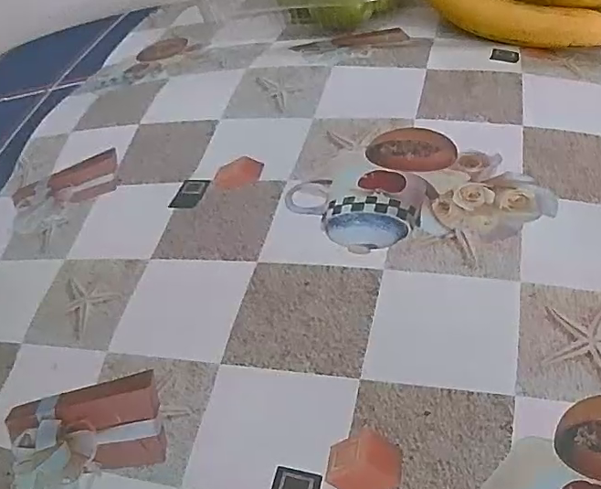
The depth of pixel (144, 327) is 28.1 cm.
As the crow flies, pixel (267, 267) to pixel (283, 281) is 1.4 cm.
In the comparison between pixel (366, 361) and pixel (530, 154), the closer to the camera is pixel (366, 361).
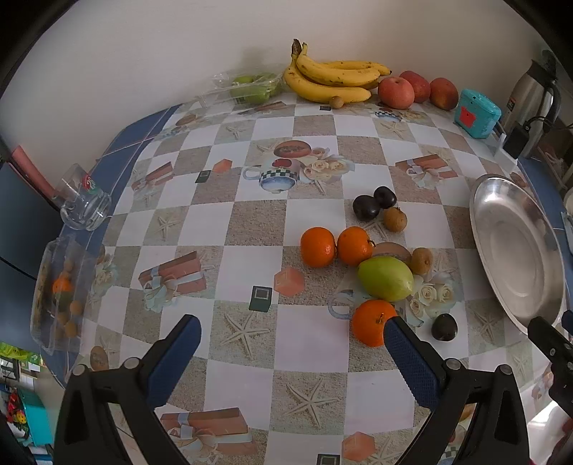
The depth of pixel (153, 379) is 5.8 cm.
As the crow flies, pixel (321, 258) to pixel (173, 287) is 16.6 cm.
In the comparison between pixel (173, 287) and pixel (367, 371), the closer to the camera is pixel (367, 371).
